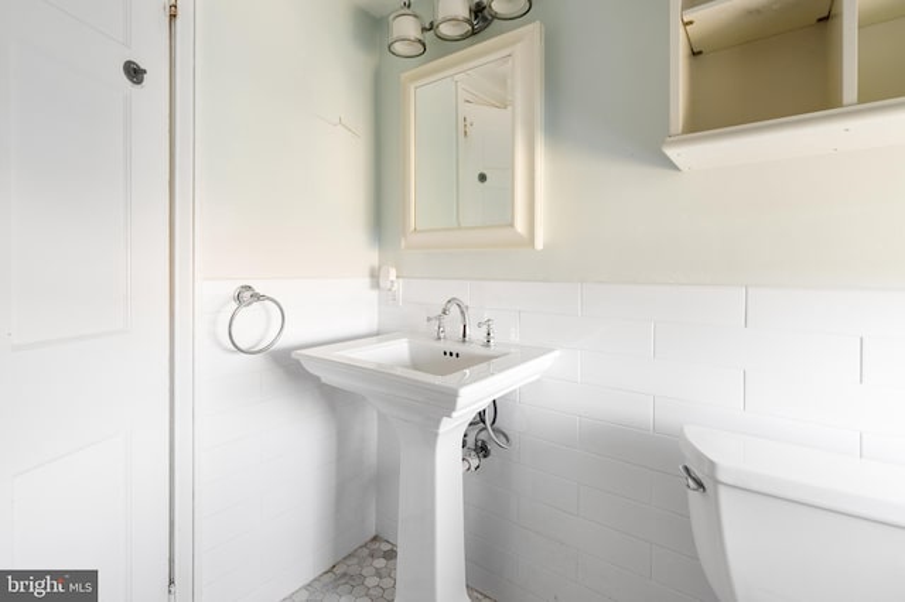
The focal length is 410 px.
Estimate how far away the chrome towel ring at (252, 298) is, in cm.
127.6
